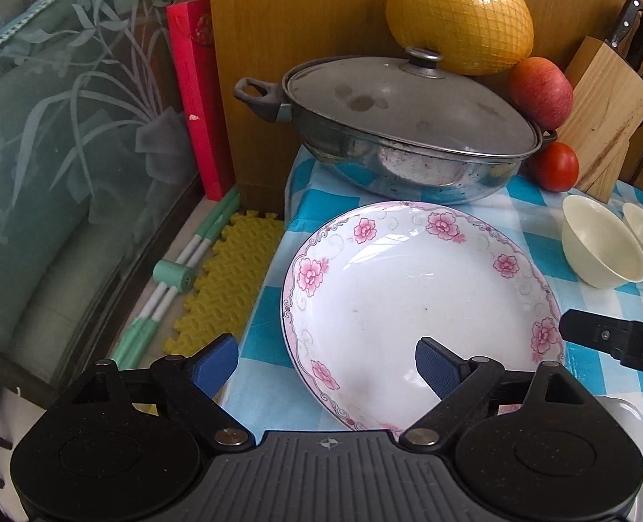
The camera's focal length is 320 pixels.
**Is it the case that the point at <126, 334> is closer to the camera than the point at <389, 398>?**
No.

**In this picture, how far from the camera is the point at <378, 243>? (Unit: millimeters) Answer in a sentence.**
The estimated depth of the point at <378, 243> from the camera is 235 millimetres.

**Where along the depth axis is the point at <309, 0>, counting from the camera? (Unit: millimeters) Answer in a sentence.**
The image puts the point at <309, 0> at a depth of 338 millimetres.

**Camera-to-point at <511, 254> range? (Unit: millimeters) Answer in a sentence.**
The distance from the camera to the point at <511, 254> is 212 millimetres.

